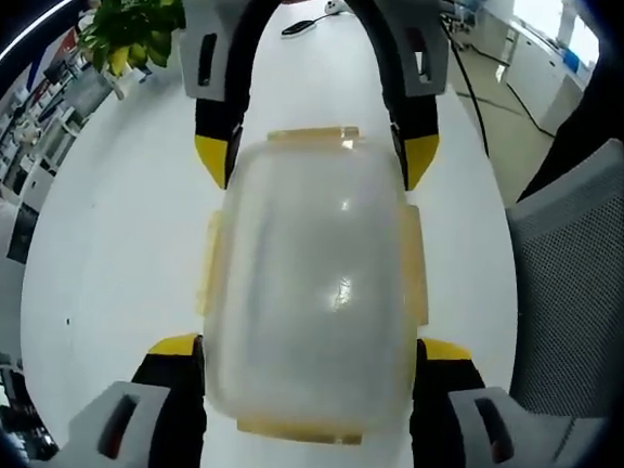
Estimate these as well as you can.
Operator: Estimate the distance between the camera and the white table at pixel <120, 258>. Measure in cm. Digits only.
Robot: 21.3
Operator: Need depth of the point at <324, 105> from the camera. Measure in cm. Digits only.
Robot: 25.5
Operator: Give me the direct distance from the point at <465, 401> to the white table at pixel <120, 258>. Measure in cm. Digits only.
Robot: 33.6
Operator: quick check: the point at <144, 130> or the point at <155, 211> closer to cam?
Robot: point at <155, 211>
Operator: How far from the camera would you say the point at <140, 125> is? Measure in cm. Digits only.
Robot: 32.7
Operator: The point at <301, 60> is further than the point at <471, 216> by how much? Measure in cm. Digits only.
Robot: 13.5
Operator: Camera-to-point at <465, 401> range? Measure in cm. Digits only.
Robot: 4.7
